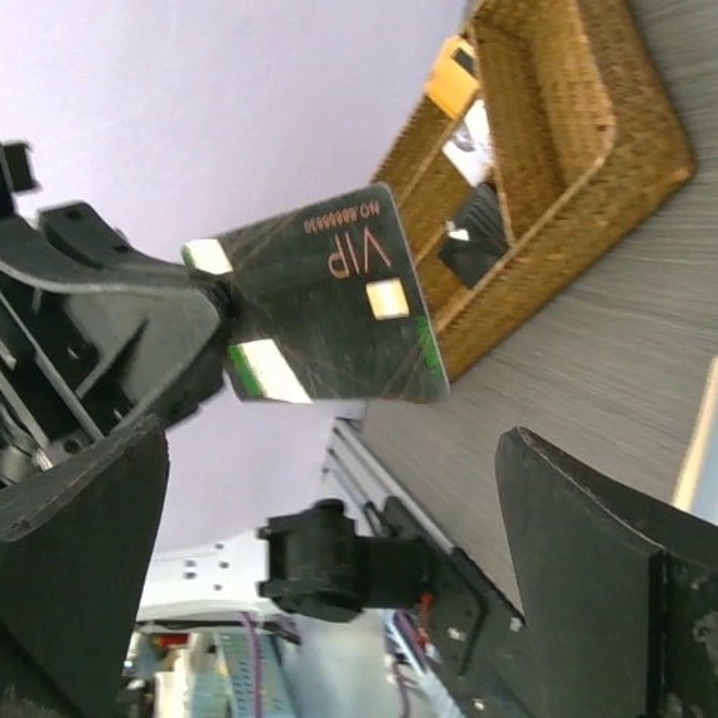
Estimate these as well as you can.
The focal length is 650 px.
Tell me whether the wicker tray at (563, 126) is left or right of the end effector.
Right
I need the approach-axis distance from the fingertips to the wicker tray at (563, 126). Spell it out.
Three hundred seventy-eight millimetres
